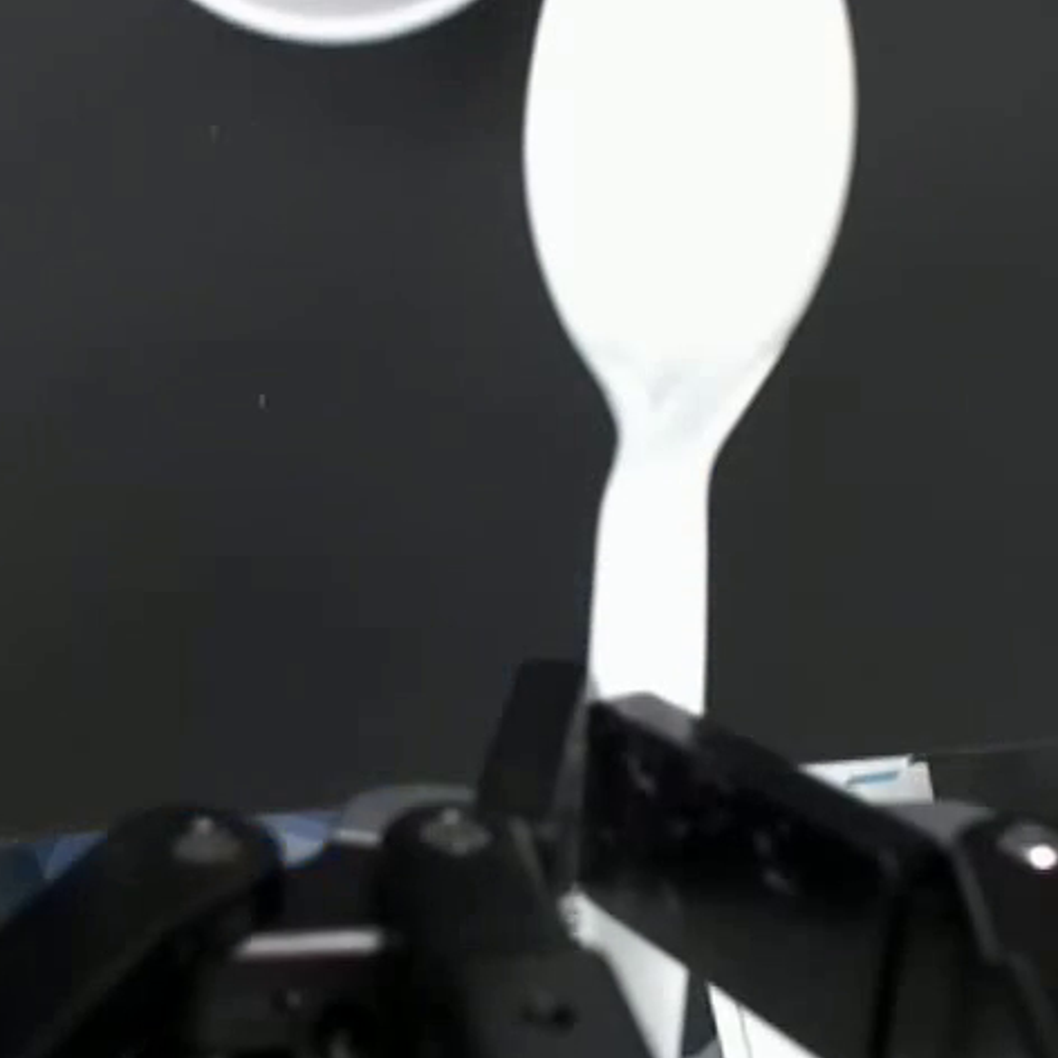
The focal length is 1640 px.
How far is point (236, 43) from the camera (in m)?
0.39
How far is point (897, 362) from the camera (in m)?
0.40
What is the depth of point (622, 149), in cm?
18.8
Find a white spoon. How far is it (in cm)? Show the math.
Position in the image: (691, 84)
Edge pixels: (530, 209), (826, 262)
Span in the image = √((826 − 530)² + (262 − 209)²) = 301 px
Physical span ≈ 3.4 cm
Depth = focal length × physical span ÷ span in the image = 1640 × 3.4 ÷ 301 = 18.5 cm
